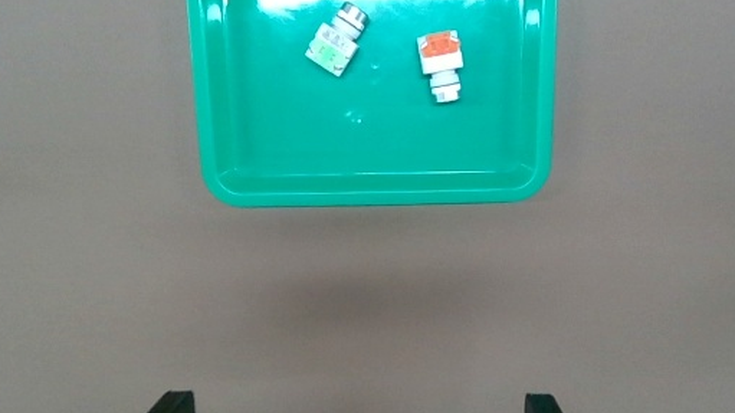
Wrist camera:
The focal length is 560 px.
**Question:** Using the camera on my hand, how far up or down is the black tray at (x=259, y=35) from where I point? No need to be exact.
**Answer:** Not in view

